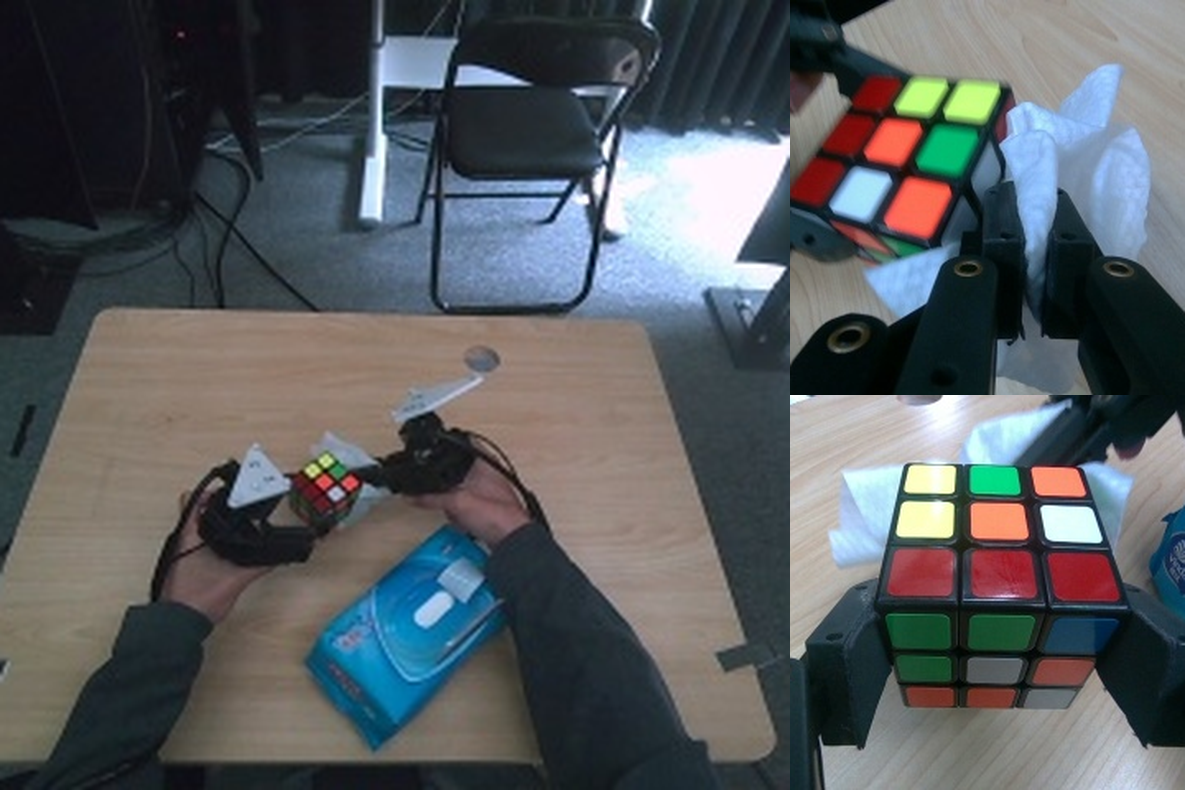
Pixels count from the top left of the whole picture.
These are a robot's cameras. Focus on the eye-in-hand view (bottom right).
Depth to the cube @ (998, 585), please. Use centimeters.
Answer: 7.5
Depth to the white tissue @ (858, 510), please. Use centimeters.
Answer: 14.0
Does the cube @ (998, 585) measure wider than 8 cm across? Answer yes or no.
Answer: No
